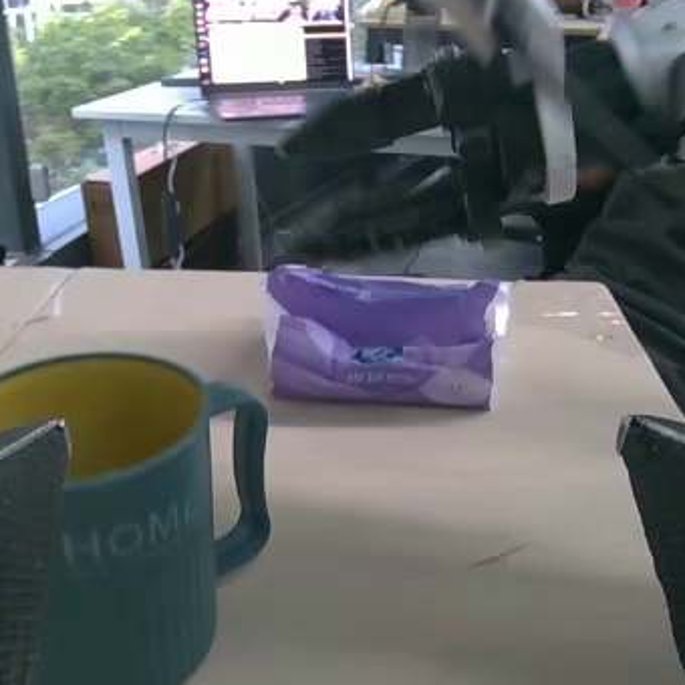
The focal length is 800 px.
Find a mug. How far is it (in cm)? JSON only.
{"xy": [113, 514], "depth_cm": 21.5}
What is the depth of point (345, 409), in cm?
40.4
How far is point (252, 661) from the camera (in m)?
0.265
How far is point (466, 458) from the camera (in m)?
0.364
